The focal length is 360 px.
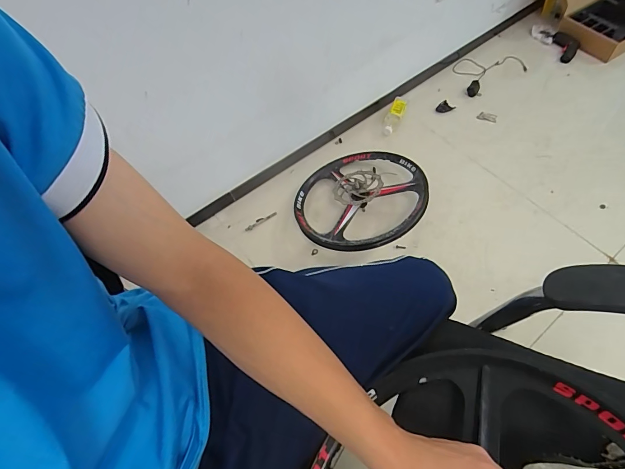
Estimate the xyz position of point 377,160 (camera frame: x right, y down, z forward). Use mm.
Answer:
(230, -258, 1217)

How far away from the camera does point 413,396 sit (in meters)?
0.440

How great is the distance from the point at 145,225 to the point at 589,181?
1.280 m

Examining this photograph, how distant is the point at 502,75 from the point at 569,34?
11.73 inches

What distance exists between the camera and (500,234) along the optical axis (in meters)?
1.018

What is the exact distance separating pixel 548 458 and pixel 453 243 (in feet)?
2.464

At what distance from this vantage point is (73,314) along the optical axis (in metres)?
0.279

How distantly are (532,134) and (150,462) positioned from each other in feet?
4.579

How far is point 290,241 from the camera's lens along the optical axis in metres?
1.173

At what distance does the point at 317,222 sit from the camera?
1.171 m

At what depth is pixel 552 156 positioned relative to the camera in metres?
1.149

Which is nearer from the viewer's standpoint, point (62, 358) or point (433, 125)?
point (62, 358)

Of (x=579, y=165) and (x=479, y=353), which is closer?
(x=479, y=353)

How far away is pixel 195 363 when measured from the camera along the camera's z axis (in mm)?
421

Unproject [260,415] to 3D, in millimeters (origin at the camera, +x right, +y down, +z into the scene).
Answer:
(-58, 212, 429)

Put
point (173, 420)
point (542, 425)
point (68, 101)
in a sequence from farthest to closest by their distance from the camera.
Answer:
point (542, 425), point (173, 420), point (68, 101)

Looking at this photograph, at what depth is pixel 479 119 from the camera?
130.3cm

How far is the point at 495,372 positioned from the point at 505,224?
0.770 metres

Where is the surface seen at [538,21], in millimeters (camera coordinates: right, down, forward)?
(1029, -969, 1509)

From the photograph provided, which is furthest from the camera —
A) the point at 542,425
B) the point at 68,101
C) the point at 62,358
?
the point at 542,425

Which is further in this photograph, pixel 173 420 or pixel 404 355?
pixel 404 355

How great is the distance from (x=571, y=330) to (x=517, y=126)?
755 millimetres

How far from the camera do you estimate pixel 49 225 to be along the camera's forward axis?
0.241 meters
